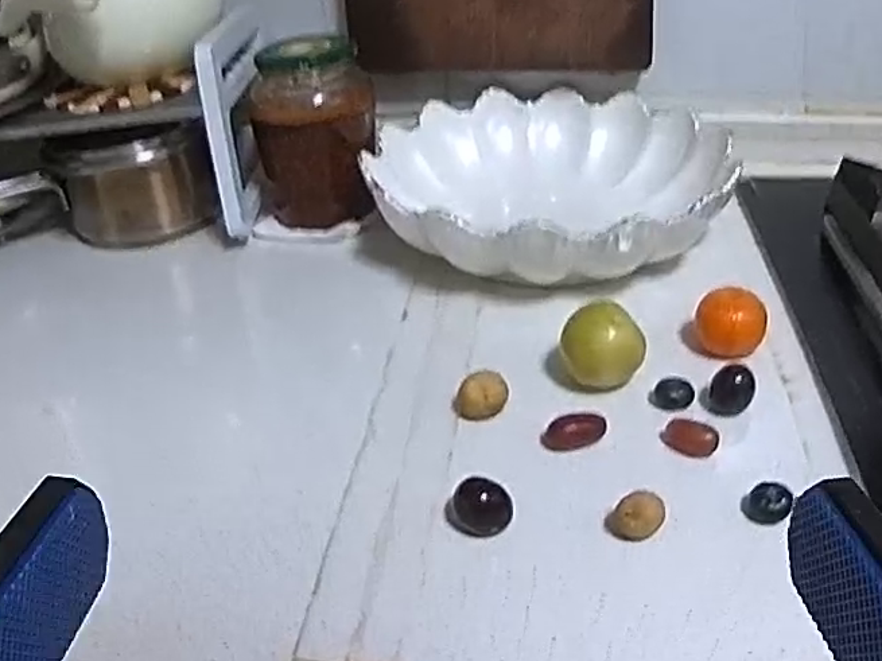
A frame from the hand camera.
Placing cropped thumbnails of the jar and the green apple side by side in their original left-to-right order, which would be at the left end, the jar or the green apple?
the jar
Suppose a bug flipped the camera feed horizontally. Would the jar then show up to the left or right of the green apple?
right
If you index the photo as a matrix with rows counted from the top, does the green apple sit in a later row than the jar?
yes
